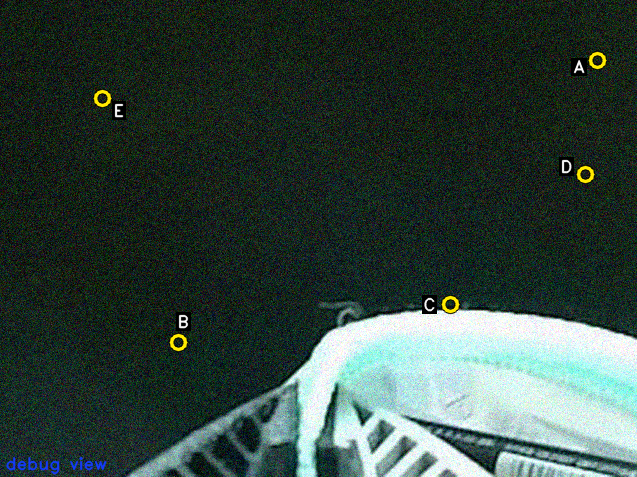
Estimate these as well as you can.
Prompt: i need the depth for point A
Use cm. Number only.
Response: 39.3

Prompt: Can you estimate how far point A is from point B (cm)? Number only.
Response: 20.6

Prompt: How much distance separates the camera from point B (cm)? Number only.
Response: 34.8

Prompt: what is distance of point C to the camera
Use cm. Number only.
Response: 35.6

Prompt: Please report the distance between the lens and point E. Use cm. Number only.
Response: 38.3

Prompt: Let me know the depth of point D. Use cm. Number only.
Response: 37.6

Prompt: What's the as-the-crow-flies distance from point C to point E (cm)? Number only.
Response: 15.8

